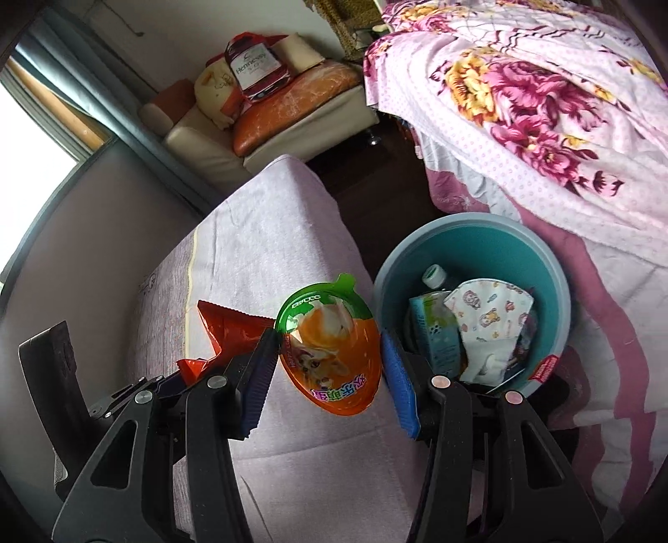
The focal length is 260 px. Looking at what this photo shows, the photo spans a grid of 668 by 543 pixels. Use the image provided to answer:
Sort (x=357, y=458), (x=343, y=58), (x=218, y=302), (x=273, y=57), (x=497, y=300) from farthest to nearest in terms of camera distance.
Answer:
(x=343, y=58), (x=273, y=57), (x=218, y=302), (x=497, y=300), (x=357, y=458)

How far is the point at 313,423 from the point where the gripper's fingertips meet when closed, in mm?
125

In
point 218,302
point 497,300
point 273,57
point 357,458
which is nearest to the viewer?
point 357,458

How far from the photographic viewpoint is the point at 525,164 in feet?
0.70

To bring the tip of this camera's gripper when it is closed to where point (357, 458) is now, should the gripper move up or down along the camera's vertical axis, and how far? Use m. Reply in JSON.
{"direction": "down", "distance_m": 0.119}

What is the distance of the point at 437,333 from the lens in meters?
0.29

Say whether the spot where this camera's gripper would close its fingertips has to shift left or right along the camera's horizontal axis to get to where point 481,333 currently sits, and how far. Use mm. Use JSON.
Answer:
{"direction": "right", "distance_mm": 175}

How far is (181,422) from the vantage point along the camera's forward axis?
61 mm

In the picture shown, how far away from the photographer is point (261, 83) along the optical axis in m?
1.01

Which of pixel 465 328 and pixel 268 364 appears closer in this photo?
pixel 268 364

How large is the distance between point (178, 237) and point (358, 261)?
0.95 meters

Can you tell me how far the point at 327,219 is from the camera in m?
0.41

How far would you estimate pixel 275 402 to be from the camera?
0.23 metres

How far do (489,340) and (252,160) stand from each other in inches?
43.67

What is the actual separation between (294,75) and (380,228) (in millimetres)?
929

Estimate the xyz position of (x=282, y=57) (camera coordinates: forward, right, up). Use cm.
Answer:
(101.2, -25.6, 114.5)

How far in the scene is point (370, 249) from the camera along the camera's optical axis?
0.96 meters

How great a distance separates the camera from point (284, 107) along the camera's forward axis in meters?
0.94

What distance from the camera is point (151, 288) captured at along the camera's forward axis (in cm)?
53.3

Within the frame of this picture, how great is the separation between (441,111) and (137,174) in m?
1.20

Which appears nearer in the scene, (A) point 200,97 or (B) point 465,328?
(B) point 465,328

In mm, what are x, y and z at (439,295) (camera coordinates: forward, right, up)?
(301, 138, -32)

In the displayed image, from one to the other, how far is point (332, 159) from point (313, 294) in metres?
1.31

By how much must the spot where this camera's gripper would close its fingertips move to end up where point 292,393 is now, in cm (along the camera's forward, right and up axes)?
(9.8, -3.7, -8.3)

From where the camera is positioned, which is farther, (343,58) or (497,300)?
(343,58)

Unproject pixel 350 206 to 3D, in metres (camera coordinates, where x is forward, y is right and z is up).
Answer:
(1.093, 0.090, 0.274)

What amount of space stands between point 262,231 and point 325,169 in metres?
1.02
